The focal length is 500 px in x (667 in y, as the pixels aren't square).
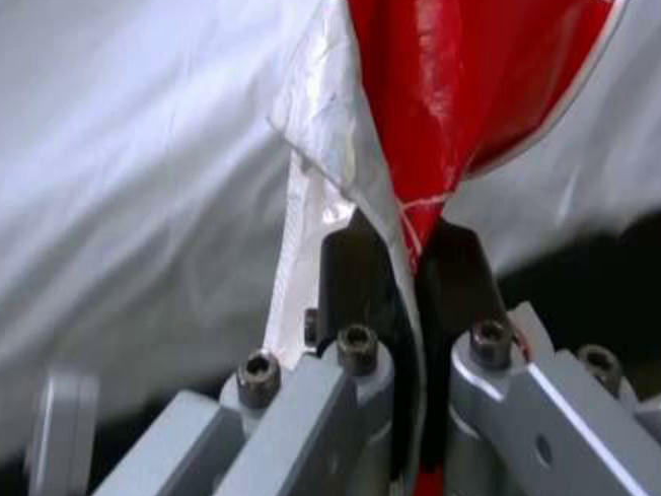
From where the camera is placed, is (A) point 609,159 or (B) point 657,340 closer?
(A) point 609,159

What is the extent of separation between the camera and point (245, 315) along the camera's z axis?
1.576 ft

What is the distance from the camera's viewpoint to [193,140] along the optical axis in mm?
446

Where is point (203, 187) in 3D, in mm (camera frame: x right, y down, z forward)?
(-111, -40, 434)

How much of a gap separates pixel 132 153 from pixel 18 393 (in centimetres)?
23.1

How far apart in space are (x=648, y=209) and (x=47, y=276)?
54.6 cm

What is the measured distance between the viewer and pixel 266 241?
44.0cm

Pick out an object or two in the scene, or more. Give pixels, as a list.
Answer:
- packet [458,40]

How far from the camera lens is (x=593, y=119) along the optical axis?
392 millimetres

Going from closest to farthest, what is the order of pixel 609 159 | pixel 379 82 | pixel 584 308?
pixel 379 82 → pixel 609 159 → pixel 584 308

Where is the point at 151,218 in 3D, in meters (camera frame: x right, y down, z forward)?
(-0.161, -0.020, 0.449)

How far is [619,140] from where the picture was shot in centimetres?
39.5

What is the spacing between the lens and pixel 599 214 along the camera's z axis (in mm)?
412

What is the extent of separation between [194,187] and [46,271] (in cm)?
16.5

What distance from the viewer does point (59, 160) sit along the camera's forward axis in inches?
19.68

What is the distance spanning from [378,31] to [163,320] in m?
0.424

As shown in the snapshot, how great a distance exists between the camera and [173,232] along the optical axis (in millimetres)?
446

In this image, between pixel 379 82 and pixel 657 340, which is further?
pixel 657 340
